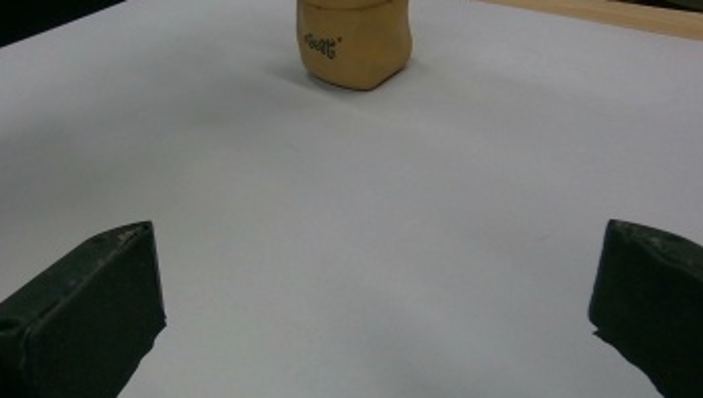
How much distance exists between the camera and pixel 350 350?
16.9 centimetres

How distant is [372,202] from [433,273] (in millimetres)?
55

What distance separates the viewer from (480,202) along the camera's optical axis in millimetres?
220

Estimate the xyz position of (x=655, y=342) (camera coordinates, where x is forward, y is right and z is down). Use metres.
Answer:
(0.075, 0.051, 0.024)

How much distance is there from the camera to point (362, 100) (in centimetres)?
30.6

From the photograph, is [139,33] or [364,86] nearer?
[364,86]

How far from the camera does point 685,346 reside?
0.229ft

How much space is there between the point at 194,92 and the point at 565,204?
11.03 inches

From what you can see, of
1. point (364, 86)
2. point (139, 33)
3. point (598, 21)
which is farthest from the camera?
point (139, 33)

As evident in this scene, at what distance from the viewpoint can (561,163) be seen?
0.23 m

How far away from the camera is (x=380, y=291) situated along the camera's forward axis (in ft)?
0.62

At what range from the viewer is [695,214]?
0.20 meters

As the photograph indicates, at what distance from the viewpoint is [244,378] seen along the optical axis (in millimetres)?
166

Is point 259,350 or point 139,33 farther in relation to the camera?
point 139,33

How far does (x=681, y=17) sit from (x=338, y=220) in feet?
1.15

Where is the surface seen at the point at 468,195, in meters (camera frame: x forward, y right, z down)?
(0.224, 0.058, -0.001)

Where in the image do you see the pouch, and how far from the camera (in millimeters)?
(356, 29), 285 millimeters

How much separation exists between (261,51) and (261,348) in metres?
0.29
